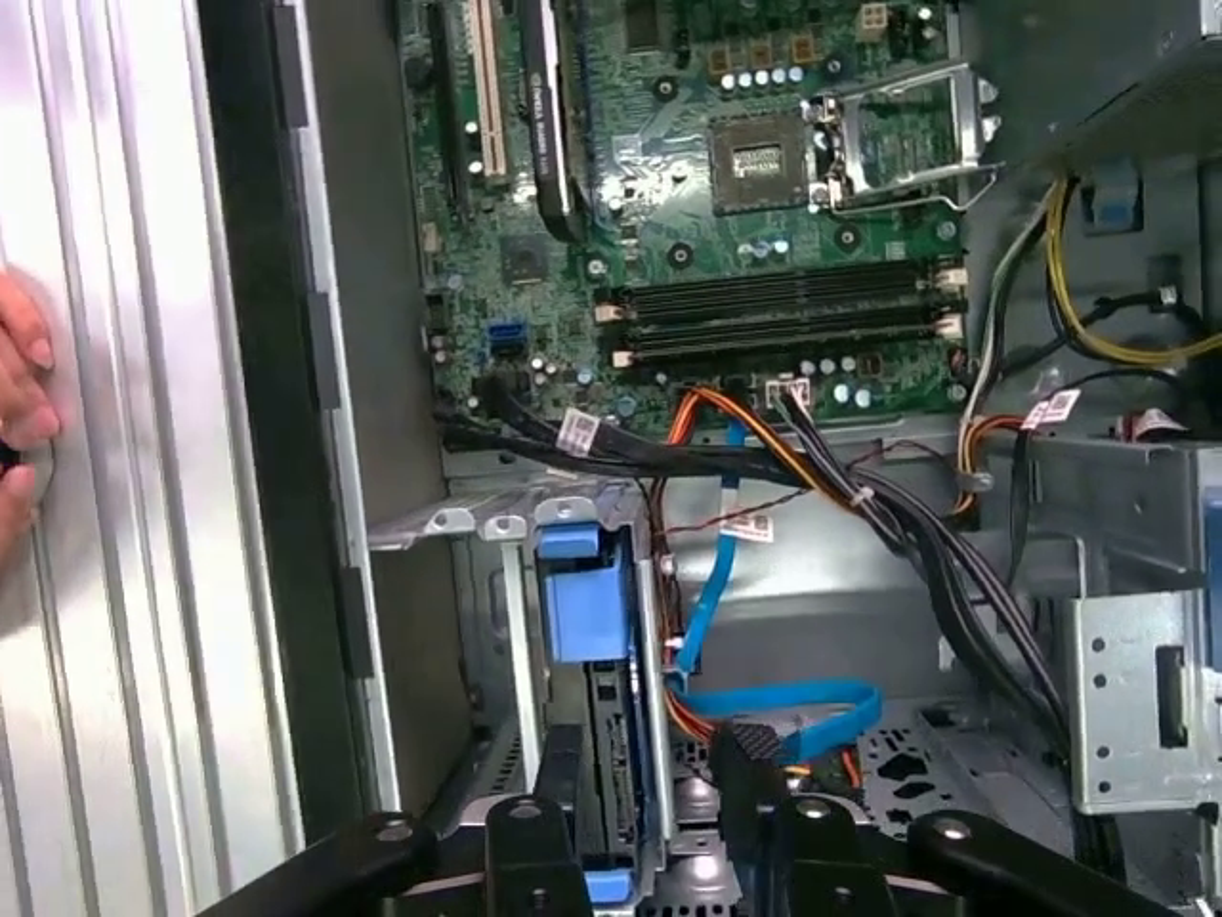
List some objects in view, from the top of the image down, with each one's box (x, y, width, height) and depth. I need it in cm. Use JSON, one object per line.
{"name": "green computer motherboard", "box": [403, 0, 561, 436], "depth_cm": 34.7}
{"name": "open metal computer case", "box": [0, 0, 1222, 917], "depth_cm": 40.5}
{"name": "yellow cable", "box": [1046, 180, 176, 189], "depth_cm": 31.5}
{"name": "yellow cable", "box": [951, 415, 71, 101], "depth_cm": 32.3}
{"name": "blue flat cable", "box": [672, 420, 210, 344], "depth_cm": 24.2}
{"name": "blue plastic drive bracket", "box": [1201, 487, 21, 182], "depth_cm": 19.8}
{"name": "blue plastic drive bracket", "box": [537, 523, 93, 140], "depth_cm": 22.0}
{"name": "blue plastic drive bracket", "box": [584, 867, 48, 39], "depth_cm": 22.5}

